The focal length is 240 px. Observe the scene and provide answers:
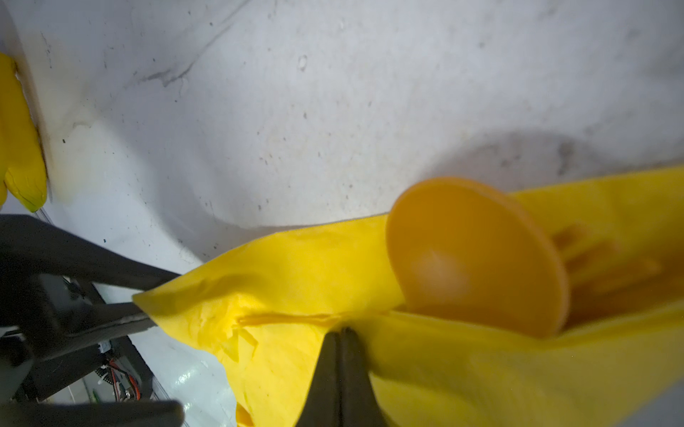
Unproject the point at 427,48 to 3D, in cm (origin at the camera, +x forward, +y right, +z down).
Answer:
(6.2, 2.3, -3.8)

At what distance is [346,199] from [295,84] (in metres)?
0.042

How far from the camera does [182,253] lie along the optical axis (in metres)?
0.156

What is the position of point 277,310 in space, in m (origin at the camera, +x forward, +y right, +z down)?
(0.110, -0.027, 0.045)

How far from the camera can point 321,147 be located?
0.277 feet

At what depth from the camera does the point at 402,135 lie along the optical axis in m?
0.070

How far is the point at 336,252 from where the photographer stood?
0.087m

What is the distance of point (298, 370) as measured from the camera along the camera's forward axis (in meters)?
0.109

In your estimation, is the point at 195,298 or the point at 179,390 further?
the point at 179,390

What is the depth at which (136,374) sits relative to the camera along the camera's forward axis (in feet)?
0.827

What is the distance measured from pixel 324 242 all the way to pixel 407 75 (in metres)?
0.057

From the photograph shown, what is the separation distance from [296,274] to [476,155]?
0.248ft

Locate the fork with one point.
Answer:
(606,265)

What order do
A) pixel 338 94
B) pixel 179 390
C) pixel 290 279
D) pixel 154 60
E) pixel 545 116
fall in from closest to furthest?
pixel 545 116
pixel 338 94
pixel 290 279
pixel 154 60
pixel 179 390

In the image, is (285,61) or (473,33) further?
(285,61)

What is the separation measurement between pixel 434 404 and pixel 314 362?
0.051 m

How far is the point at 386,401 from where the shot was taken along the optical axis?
82 mm

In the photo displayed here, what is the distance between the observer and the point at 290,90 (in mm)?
86
